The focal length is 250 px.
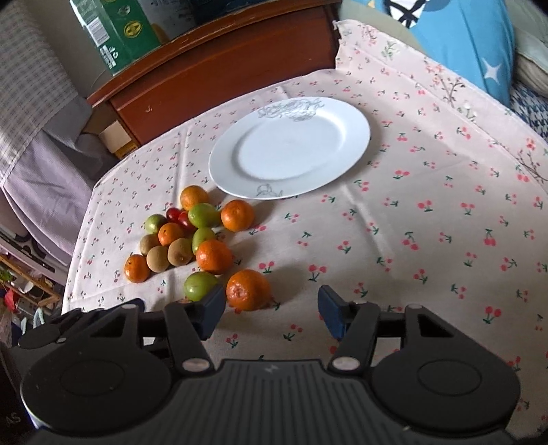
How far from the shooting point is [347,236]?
0.21 metres

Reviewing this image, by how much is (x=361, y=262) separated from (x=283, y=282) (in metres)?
0.07

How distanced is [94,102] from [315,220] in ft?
1.50

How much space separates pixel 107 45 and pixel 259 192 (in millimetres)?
390

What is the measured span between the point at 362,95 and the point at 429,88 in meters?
0.13

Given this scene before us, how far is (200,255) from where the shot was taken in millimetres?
216

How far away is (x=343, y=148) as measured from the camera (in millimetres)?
268

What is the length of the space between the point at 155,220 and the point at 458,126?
358 millimetres

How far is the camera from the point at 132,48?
0.30 meters

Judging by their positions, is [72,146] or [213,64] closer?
[213,64]

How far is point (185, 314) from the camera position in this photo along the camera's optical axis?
84 mm

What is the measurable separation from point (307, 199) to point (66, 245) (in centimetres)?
71.7

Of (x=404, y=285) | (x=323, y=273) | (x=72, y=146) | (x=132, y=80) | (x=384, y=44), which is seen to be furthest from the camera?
(x=72, y=146)

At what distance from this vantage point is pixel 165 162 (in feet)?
1.30

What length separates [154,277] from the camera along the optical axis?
0.26m

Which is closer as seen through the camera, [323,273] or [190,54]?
[323,273]

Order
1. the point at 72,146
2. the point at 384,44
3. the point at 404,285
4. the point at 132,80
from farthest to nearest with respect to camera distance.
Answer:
1. the point at 72,146
2. the point at 132,80
3. the point at 384,44
4. the point at 404,285

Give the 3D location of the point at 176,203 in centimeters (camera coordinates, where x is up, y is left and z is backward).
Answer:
(3.5, 12.5, -32.1)

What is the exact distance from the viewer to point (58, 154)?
0.46 metres

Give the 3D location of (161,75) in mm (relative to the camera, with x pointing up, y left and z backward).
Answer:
(275, 196, -363)

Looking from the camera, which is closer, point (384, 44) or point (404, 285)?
point (404, 285)

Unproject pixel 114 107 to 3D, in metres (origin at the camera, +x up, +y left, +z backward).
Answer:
(0.240, 0.306, -0.387)

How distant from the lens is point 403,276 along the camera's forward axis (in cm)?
17.3
